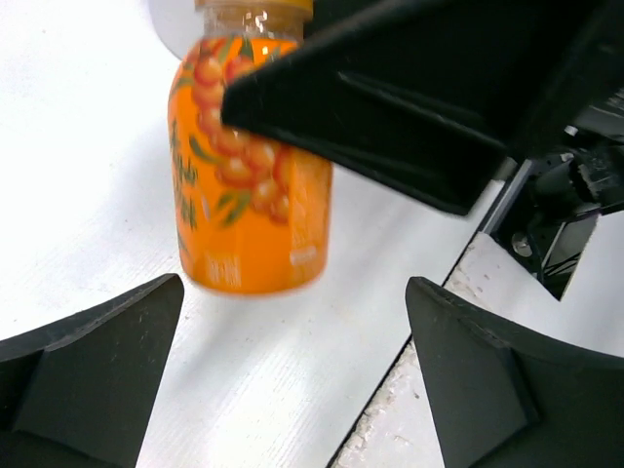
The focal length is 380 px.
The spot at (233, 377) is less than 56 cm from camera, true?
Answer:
Yep.
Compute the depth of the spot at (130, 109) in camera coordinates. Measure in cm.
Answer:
35.4
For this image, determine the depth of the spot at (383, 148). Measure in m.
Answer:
0.115
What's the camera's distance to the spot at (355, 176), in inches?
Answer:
15.9
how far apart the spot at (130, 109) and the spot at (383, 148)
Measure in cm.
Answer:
31.9
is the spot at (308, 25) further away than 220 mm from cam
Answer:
Nope.
